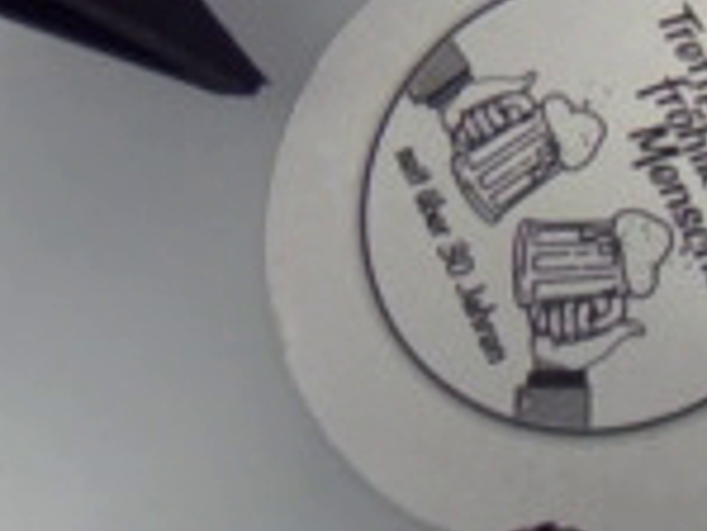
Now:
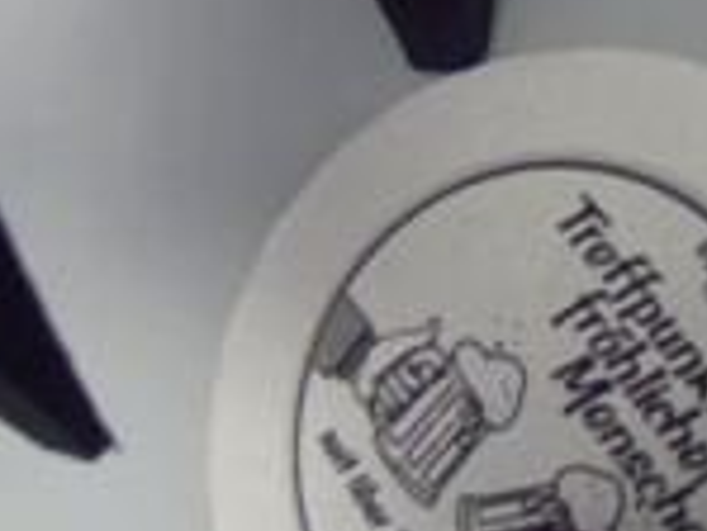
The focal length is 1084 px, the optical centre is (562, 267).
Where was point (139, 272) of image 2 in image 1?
out of view
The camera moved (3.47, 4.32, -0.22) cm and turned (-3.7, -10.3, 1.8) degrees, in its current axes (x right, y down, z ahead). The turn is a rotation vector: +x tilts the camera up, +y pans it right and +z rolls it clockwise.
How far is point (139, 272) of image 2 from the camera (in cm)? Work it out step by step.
Same point in image 1: out of view, so can't triangulate
Depth by eye: about 16.6 cm
